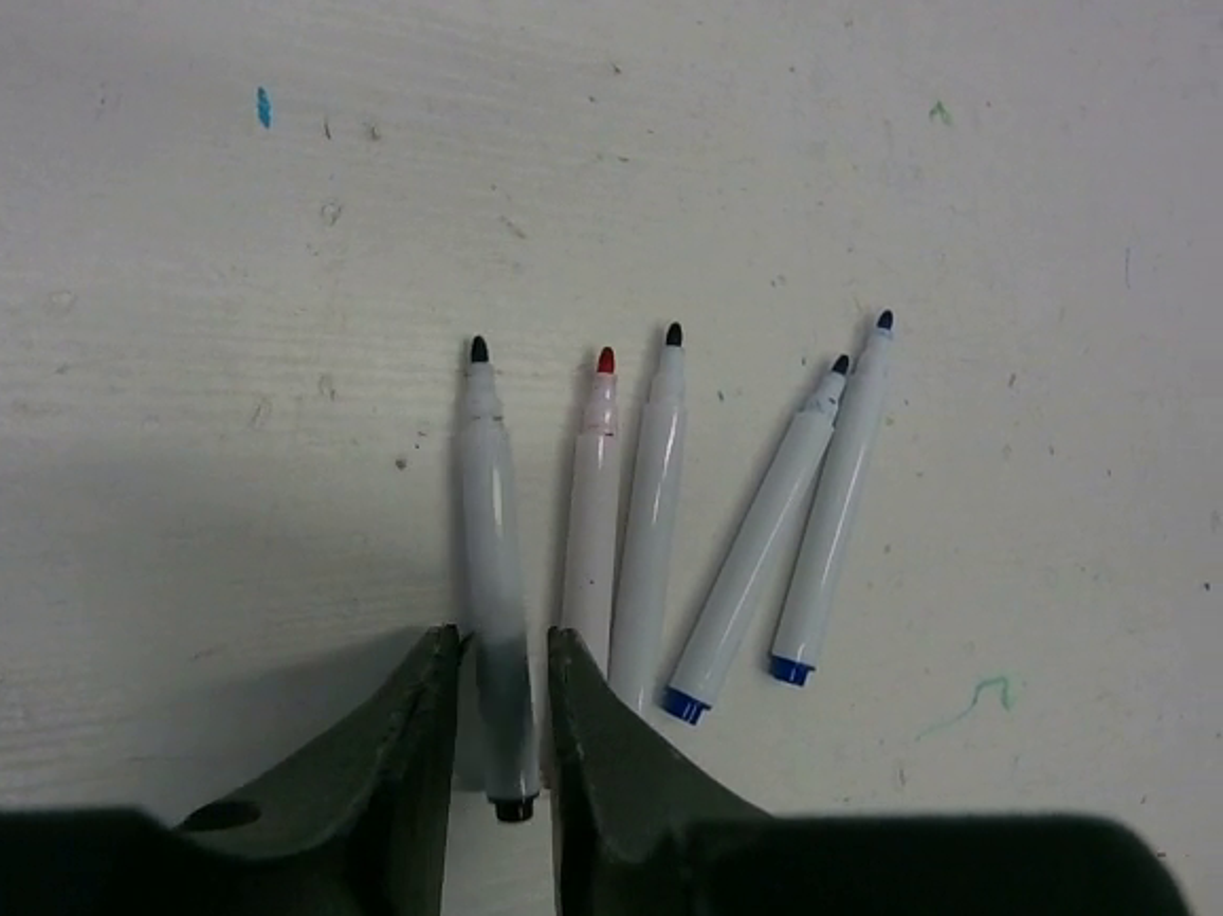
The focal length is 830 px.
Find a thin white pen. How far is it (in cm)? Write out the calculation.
Location: (485, 445)
Endpoints: (473, 341), (515, 822)
Span in the image = sqrt((515 - 473)^2 + (822 - 341)^2) = 483 px
Real span ≈ 9.1 cm
Depth = focal length * real span / span in the image = 830 * 9.1 / 483 = 15.6 cm
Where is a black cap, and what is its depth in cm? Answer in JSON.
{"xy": [513, 811], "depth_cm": 15.7}
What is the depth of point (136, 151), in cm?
13.0
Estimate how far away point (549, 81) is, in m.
0.158
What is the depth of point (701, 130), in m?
0.172
